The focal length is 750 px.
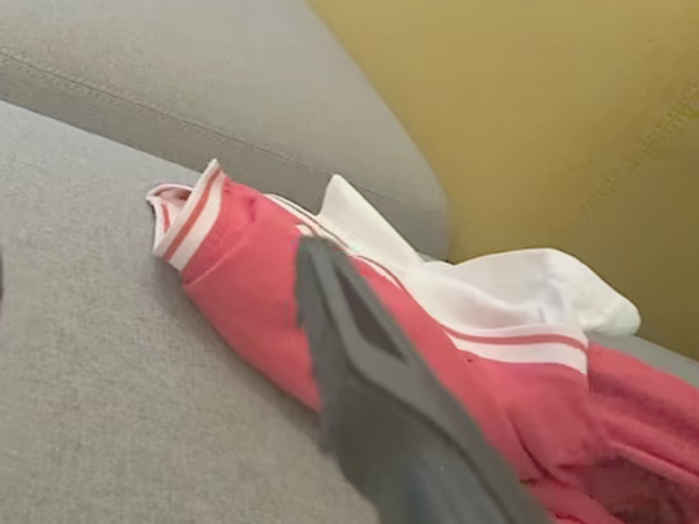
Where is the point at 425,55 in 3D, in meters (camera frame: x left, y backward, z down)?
(-0.093, -0.968, -0.258)

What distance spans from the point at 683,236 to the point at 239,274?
0.585m

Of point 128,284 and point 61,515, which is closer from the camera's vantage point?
point 61,515

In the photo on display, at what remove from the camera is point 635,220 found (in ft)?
2.458

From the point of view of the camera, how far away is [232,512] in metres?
0.245

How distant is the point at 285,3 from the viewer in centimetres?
99.8

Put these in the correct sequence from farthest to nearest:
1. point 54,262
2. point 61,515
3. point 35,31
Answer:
point 35,31, point 54,262, point 61,515

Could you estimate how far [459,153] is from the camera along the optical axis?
2.835 feet

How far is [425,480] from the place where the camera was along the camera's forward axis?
76mm

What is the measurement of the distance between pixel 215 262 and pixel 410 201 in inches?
18.08

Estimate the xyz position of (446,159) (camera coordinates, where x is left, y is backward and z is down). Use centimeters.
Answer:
(-10.4, -87.7, -11.5)

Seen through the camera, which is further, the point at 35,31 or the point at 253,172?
the point at 253,172

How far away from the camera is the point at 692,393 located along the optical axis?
0.309 m

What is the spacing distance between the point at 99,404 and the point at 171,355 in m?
0.044

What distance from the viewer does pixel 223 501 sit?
24.6 centimetres

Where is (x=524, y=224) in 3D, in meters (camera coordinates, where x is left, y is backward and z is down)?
(-0.161, -0.779, -0.037)

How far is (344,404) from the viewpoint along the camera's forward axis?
0.282 ft

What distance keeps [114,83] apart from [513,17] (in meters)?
0.479

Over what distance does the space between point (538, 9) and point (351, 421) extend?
2.695ft

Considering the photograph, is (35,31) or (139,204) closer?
(139,204)

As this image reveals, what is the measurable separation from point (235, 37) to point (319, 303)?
0.673m

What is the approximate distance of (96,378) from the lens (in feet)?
0.822

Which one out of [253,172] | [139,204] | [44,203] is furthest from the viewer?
[253,172]
